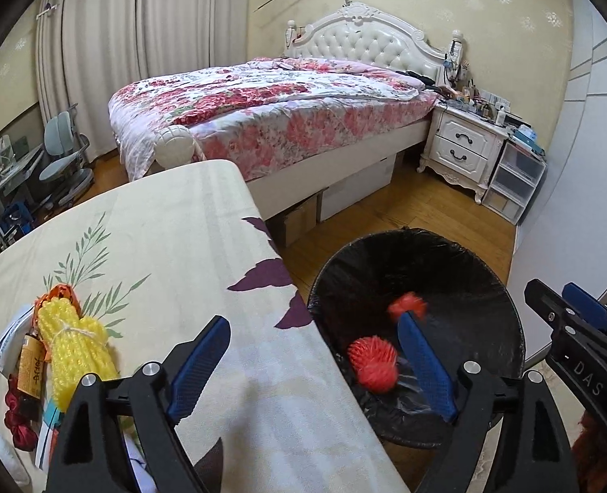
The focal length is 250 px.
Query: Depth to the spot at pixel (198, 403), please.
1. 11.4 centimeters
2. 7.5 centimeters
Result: 1
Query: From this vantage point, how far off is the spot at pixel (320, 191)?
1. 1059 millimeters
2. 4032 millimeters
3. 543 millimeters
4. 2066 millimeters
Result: 1
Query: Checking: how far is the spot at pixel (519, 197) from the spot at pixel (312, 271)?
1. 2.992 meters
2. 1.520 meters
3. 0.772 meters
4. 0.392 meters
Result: 2
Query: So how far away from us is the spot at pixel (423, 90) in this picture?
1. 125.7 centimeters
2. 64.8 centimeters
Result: 1
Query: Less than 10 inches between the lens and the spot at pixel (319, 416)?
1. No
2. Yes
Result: 2
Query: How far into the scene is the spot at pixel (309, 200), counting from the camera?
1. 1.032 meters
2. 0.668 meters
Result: 1
